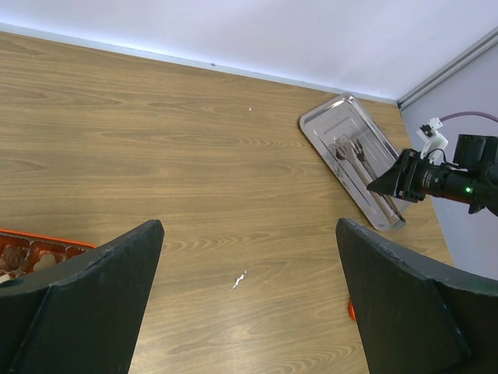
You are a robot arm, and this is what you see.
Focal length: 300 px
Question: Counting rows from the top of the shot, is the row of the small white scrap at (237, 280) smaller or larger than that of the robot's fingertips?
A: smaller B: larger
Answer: B

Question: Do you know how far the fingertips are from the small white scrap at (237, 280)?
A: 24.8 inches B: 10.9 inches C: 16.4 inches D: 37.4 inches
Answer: C

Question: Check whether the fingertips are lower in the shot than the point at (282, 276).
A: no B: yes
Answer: A

